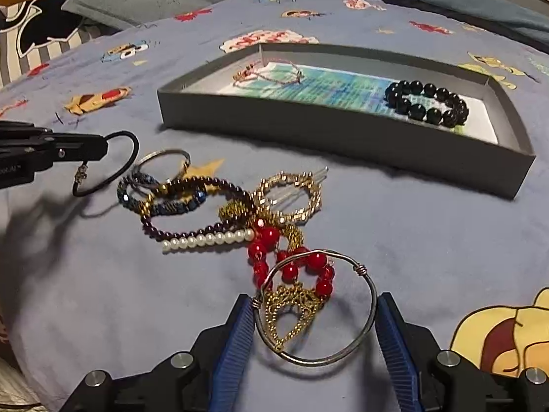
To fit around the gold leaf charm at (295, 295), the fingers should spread 27 mm.
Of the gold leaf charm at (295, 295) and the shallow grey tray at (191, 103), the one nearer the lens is the gold leaf charm.
